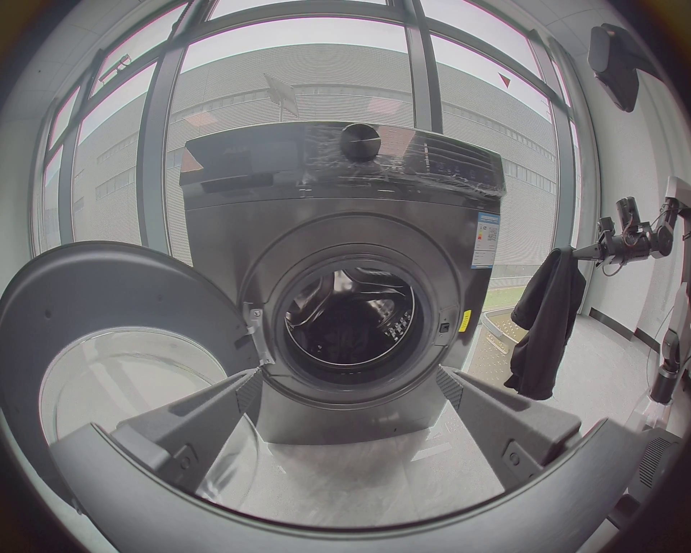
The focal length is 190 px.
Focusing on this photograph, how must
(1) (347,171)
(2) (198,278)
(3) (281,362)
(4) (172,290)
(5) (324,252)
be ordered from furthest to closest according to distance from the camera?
1. (3) (281,362)
2. (5) (324,252)
3. (1) (347,171)
4. (2) (198,278)
5. (4) (172,290)

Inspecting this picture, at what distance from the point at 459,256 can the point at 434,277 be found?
0.203ft

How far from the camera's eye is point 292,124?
0.733 feet

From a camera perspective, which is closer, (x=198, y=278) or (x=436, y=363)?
(x=198, y=278)

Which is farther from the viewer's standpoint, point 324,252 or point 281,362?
point 281,362

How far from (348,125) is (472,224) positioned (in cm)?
26.9

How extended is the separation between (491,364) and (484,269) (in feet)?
1.57

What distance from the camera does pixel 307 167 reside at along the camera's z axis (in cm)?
23.6

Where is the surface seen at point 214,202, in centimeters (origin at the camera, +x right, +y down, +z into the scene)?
(-20.3, -11.6, 24.3)

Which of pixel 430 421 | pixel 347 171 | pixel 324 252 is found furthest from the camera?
pixel 430 421

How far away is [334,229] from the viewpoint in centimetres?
28.7

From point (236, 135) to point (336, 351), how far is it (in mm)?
527

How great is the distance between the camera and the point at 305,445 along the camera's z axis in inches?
18.87

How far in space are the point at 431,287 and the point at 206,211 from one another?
1.365ft

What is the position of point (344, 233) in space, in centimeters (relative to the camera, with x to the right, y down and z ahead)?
(-0.1, -6.8, 29.2)

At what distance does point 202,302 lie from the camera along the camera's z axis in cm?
20.6

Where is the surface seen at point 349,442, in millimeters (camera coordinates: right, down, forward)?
(15, 540, 486)

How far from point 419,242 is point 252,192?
0.28 metres

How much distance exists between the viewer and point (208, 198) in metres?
0.24

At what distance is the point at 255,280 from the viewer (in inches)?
11.78

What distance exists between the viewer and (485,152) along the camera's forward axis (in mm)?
255

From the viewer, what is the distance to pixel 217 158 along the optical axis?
0.711ft

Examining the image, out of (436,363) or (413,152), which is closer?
(413,152)
